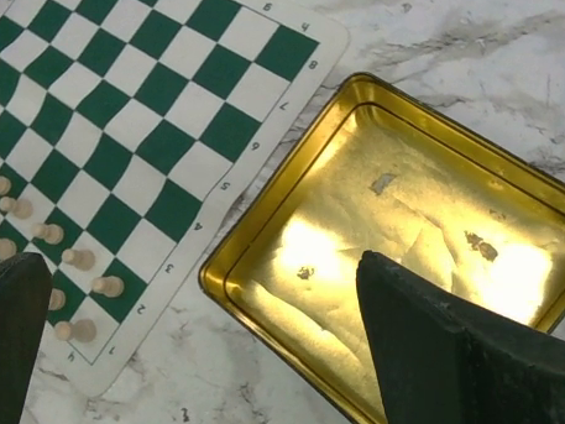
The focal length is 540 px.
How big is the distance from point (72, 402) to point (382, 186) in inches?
10.82

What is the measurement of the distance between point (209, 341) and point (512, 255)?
0.664ft

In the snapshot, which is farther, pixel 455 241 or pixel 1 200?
pixel 1 200

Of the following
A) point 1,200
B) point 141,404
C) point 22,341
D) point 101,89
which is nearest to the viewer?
point 22,341

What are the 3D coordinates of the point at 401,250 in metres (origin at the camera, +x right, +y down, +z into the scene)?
(0.075, 0.024, 0.357)

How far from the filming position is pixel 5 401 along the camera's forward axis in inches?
4.49

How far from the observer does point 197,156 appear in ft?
1.33

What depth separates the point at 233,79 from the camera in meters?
0.41

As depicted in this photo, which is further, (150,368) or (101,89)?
(101,89)

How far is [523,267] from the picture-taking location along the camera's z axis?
0.34 meters

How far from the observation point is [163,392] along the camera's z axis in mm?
375

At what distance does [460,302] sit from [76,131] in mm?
397

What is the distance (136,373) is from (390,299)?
0.996ft

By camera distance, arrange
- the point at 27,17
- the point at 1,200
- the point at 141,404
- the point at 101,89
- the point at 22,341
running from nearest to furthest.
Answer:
the point at 22,341 → the point at 141,404 → the point at 1,200 → the point at 101,89 → the point at 27,17

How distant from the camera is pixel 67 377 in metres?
0.39

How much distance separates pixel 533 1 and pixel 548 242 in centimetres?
16.4

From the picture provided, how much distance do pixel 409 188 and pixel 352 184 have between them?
3.7 centimetres

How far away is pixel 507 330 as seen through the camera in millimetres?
95

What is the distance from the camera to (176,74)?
42.6 cm

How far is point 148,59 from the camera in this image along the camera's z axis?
1.428 feet

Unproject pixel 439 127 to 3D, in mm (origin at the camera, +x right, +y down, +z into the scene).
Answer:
(95, -52, 339)

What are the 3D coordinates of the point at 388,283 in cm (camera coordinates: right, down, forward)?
(2.3, 1.6, 12.5)

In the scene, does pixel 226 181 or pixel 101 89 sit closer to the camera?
pixel 226 181
